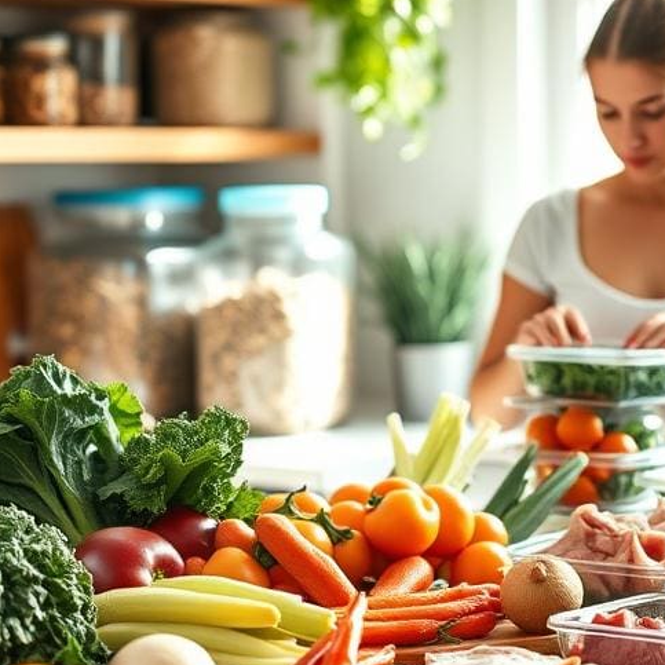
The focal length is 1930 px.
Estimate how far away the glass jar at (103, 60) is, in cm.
386.5
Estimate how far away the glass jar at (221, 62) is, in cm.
404.7
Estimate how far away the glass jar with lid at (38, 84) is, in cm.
369.1
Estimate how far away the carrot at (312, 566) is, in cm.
178.6
